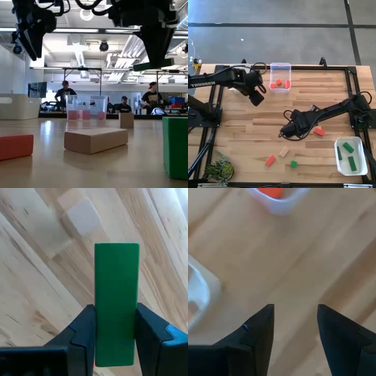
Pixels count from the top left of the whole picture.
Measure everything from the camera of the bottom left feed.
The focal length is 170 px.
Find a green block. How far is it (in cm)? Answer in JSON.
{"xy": [117, 293], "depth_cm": 9.2}
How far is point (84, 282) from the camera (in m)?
0.232
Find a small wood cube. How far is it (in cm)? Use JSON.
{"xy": [81, 216], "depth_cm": 21.3}
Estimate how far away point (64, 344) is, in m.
0.060
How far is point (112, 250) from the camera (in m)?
0.089
